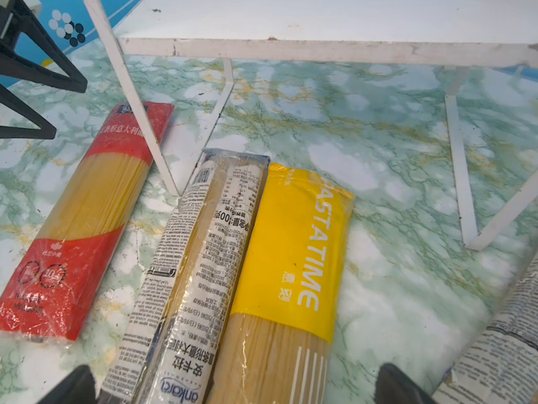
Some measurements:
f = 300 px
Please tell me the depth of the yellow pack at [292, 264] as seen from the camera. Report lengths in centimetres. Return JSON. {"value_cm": 23.5}
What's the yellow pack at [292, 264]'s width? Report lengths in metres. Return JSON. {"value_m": 0.077}
